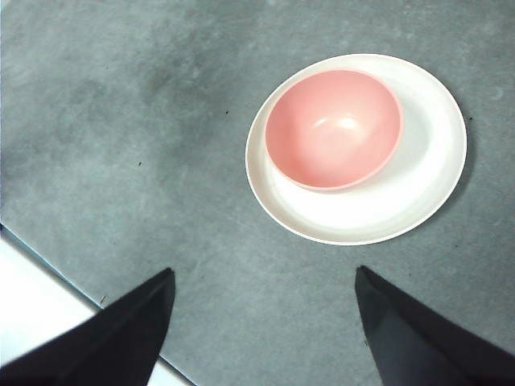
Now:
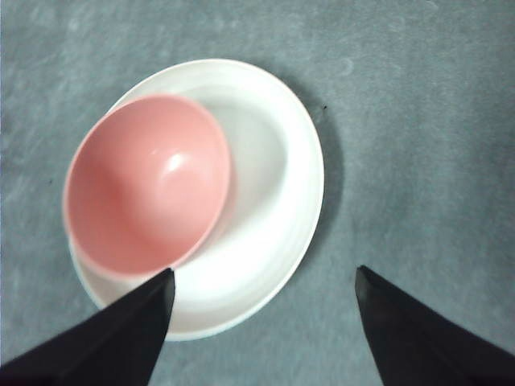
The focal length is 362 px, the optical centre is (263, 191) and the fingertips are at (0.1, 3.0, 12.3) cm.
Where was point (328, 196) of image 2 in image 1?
[458, 183]
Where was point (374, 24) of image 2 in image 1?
out of view
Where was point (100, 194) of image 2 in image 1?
[282, 128]
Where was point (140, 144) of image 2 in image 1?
[319, 104]
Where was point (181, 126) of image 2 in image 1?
[360, 99]
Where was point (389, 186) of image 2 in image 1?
[507, 189]
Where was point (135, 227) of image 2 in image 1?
[296, 160]
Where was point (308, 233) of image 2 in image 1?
[436, 203]
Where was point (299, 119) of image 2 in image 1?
[452, 120]
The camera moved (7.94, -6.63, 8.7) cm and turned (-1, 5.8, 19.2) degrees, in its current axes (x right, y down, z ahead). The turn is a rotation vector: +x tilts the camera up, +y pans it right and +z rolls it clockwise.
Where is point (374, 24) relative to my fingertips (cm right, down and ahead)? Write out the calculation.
Match in image 1: out of view, so can't triangulate
Estimated depth ≈ 28.0 cm
Right of the camera = (x − centre x) × depth ÷ focal length = (374 − 263) × 28.0 ÷ 362 = 8.6 cm
Down from the camera = (y − centre y) × depth ÷ focal length = (24 − 191) × 28.0 ÷ 362 = -12.9 cm
Offset = (right, down, depth) − fingertips = (8.6, -12.9, 28.0) − (0.1, 3.0, 12.3) = (8.5, -15.9, 15.7) cm
Between the fingers? no
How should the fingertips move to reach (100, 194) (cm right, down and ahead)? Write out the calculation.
Match in image 1: (282, 128)
Lens distortion: small
Corrected for the turn = (282, 128) rotated by (1, -5.8, -19.2) degrees = (223, 125)
Shift in x = 223 − 100 = 123 px
Pixels from centre = 223 − 263 = -40 px
Depth = (focal length × move right − pixels from centre × move ahead) ÷ shift = (362 × 7.94 − (-40) × 8.7) ÷ 123 = (2874.28 − (-348)) ÷ 123 = 3222.28 ÷ 123 = 26.2 cm
Right of the camera = (x − centre x) × depth ÷ focal length = (100 − 263) × 26.2 ÷ 362 = -11.8 cm
Down from the camera = (y − centre y) × depth ÷ focal length = (194 − 191) × 26.2 ÷ 362 = 0.2 cm
Offset = (right, down, depth) − fingertips = (-11.8, 0.2, 26.2) − (0.1, 3.0, 12.3) = (-11.9, -2.8, 13.9) cm
Between the fingers? no
